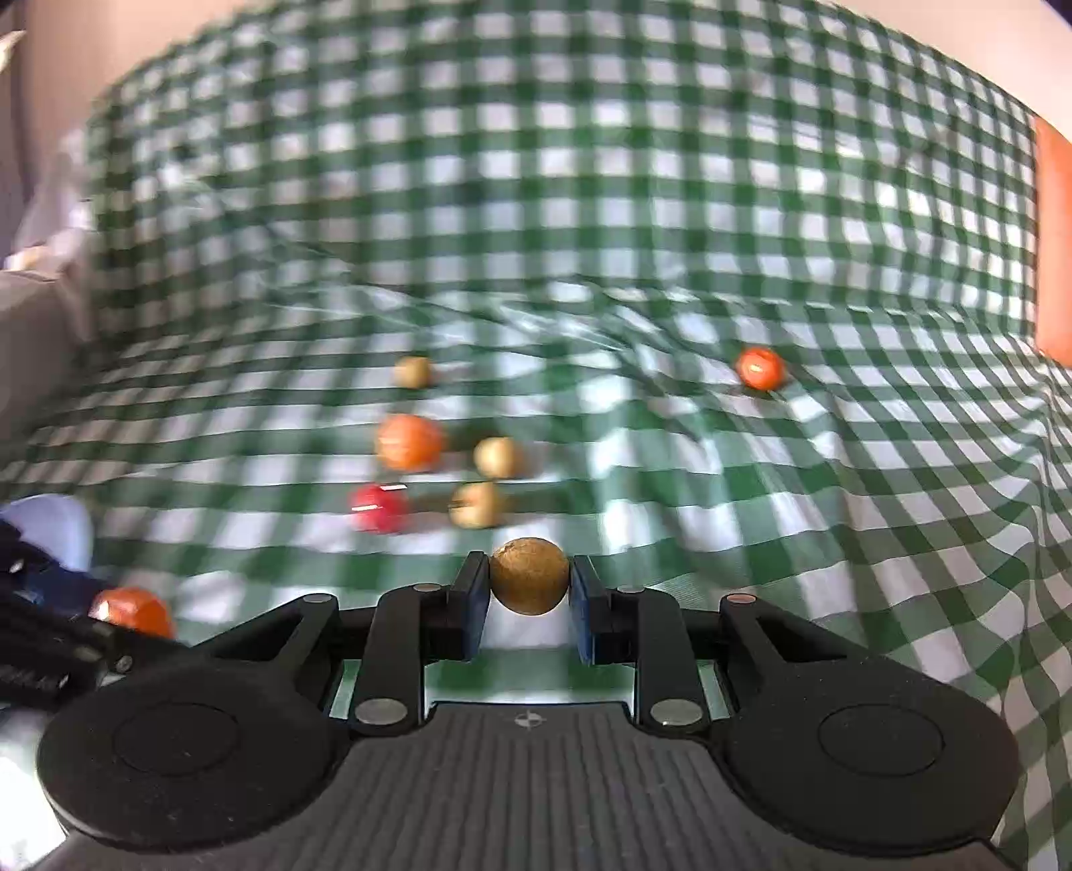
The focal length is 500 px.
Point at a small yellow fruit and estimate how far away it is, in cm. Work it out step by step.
Position in the image: (496, 457)
Opposite edges: (474, 457), (520, 457)
Apparent size = 520 − 474 = 46 px
Physical size ≈ 3.0 cm
Distance from the camera = focal length × physical size / apparent size = 500 × 3.0 / 46 = 32.6 cm
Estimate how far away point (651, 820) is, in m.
0.039
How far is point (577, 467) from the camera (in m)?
0.318
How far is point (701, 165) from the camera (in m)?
0.461
